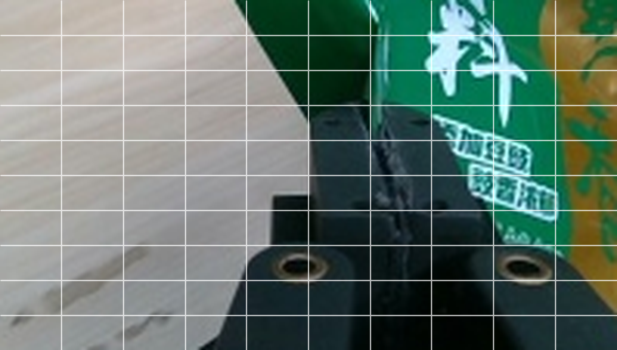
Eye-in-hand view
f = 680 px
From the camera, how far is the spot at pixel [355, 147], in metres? 0.095
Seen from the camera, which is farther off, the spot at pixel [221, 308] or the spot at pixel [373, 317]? spot at pixel [221, 308]
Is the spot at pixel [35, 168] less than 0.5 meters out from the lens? yes
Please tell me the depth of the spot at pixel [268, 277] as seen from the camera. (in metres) 0.070
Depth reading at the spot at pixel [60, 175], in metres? 0.260
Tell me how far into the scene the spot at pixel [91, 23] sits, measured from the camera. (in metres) 0.308
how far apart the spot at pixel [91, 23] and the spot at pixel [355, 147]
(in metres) 0.248
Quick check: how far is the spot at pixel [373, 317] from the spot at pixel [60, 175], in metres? 0.207
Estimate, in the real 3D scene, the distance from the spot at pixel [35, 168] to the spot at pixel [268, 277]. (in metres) 0.215
